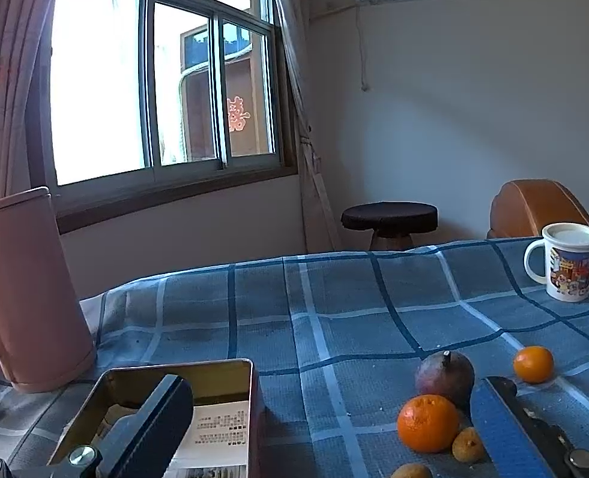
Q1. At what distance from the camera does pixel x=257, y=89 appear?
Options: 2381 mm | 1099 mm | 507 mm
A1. 2381 mm

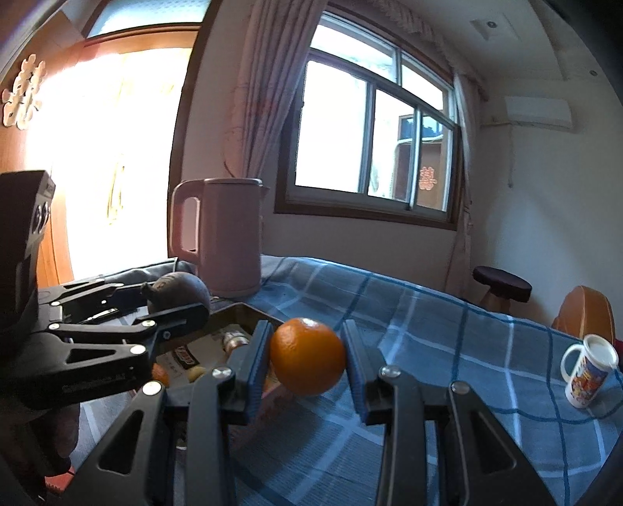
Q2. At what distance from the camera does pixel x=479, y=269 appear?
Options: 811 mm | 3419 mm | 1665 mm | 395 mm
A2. 1665 mm

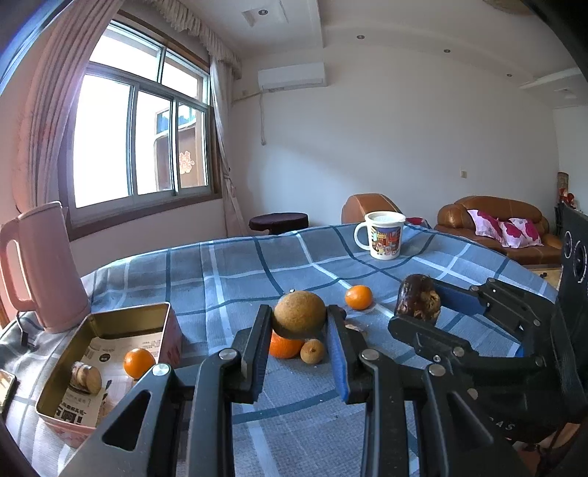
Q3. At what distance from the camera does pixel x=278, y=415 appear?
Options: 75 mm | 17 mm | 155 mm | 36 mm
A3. 155 mm

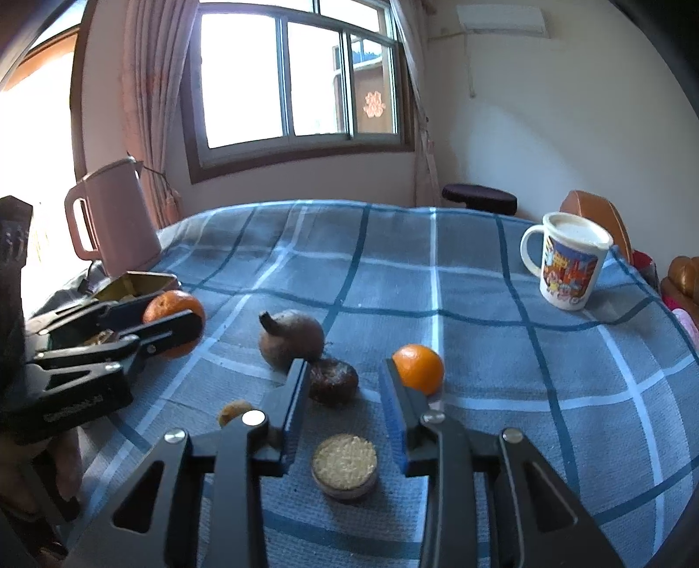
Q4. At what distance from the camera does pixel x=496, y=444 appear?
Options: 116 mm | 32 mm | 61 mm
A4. 61 mm

